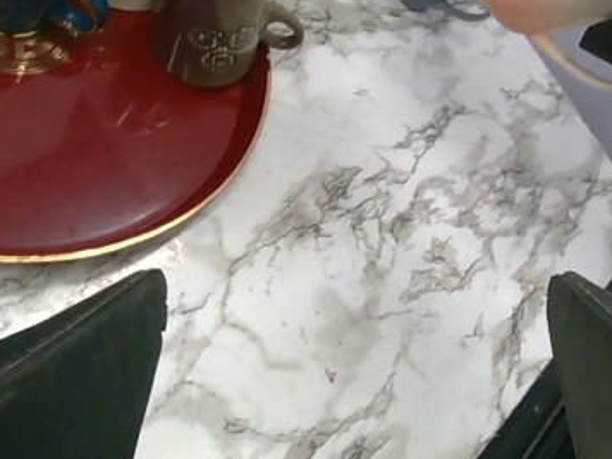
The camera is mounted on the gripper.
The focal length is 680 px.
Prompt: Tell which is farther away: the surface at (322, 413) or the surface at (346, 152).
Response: The surface at (346, 152)

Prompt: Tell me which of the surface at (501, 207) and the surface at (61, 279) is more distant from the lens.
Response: The surface at (501, 207)

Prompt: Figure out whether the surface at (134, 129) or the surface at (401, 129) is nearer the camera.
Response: The surface at (134, 129)

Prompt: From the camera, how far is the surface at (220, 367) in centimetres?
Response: 38.7 cm

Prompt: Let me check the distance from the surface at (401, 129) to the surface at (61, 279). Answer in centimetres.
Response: 27.8 cm

